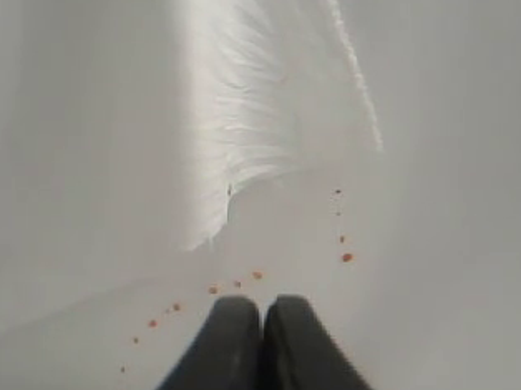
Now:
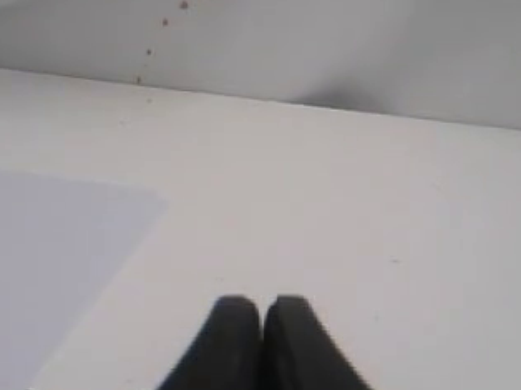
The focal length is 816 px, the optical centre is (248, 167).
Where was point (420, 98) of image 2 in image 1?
[390, 386]
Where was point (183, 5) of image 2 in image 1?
[152, 323]
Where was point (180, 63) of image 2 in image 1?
[154, 376]
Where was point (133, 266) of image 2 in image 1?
out of view
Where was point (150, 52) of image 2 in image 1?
[124, 369]
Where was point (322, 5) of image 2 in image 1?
hidden
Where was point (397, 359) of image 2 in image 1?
out of view
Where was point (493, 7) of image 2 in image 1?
[442, 297]
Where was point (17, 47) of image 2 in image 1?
out of view
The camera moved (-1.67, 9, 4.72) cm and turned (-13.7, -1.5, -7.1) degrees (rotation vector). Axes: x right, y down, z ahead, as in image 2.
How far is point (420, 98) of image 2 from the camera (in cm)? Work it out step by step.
In image 1: (390, 386)
Lens distortion: small
Corrected for the turn = (390, 386) rotated by (13.7, 1.5, 7.1) degrees = (391, 203)
Disparity in y = 203 - 98 = 105 px
Pixels from centre = 203 - 167 = 36 px
Depth = (focal length · move down - pixels from centre · move ahead) / disparity = (816 · 9 - 36 · 4.72) / 105 = (7344 - 169.92) / 105 = 7174.08 / 105 = 68.3 cm
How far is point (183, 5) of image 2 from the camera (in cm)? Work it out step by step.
In image 1: (152, 323)
Lens distortion: small
Corrected for the turn = (152, 323) rotated by (13.7, 1.5, 7.1) degrees = (169, 115)
Disparity in y = 115 - 5 = 110 px
Pixels from centre = 115 - 167 = -52 px
Depth = (focal length · move down - pixels from centre · move ahead) / disparity = (816 · 9 - (-52) · 4.72) / 110 = (7344 - (-245.44)) / 110 = 7589.44 / 110 = 69.0 cm
